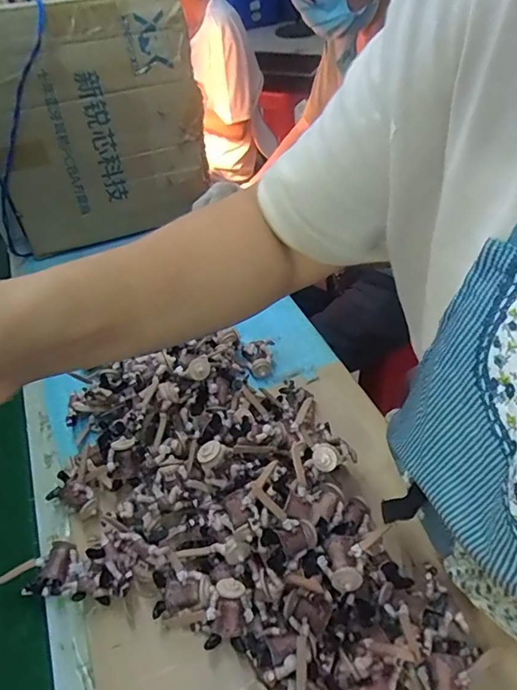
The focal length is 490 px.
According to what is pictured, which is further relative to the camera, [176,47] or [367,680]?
[176,47]

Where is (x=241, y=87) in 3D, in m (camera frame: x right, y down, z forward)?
(-0.049, -0.731, 1.361)

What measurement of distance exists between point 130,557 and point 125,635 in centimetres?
7.2

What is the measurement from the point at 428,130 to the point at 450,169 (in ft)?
0.073

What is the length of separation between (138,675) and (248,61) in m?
1.459

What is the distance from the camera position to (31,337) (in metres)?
0.202

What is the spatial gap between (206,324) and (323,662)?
320 mm

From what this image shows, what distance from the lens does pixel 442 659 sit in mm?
441

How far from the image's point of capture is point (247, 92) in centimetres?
138.1

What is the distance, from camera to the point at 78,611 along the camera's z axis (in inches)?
19.82

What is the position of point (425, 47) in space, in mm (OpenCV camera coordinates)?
(77, -137, 222)

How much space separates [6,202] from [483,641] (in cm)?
92.5

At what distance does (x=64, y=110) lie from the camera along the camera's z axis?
31.46 inches

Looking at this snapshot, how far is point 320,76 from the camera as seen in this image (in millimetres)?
949

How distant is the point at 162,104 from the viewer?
33.82 inches

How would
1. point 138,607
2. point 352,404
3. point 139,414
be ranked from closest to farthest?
point 138,607, point 139,414, point 352,404

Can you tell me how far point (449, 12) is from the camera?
209 millimetres

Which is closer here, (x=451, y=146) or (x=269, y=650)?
(x=451, y=146)

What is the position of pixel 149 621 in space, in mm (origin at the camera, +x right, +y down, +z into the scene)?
(-110, 278, 495)

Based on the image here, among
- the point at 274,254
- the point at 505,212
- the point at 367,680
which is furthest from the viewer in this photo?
the point at 367,680

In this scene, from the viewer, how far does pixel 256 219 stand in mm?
315

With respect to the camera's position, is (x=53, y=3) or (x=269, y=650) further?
(x=53, y=3)

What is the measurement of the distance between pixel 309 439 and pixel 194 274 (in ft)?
1.203
